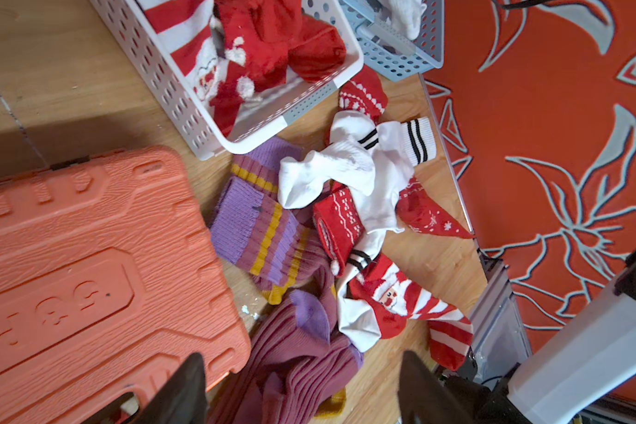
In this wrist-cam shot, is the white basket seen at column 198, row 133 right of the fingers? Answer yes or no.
No
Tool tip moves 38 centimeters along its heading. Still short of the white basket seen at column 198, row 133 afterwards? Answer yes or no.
No
